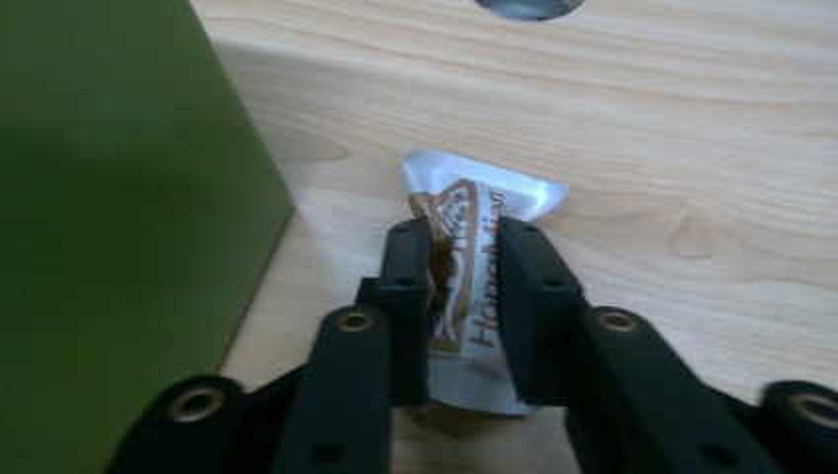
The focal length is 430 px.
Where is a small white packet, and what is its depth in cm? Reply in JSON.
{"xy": [467, 192], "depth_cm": 10.2}
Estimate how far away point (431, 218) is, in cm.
10.1
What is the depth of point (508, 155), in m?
0.14
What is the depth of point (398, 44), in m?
0.16
